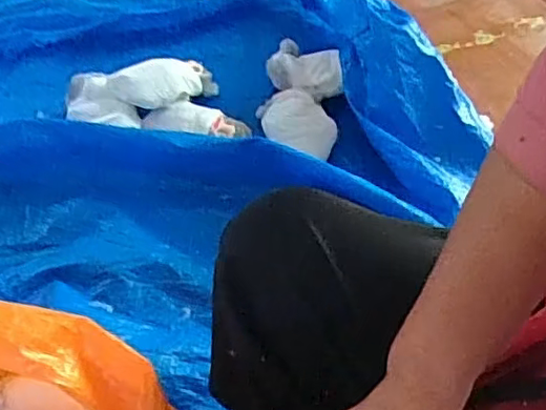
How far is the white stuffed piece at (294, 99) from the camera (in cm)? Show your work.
Edges: (293, 41), (294, 149)
True size ≈ 19.8 cm
Apparent size = √((294 − 293)² + (149 − 41)²) = 108 px
Focal length ≈ 630 px
Distance = focal length × true size ÷ apparent size = 630 × 19.8 ÷ 108 = 115.5 cm
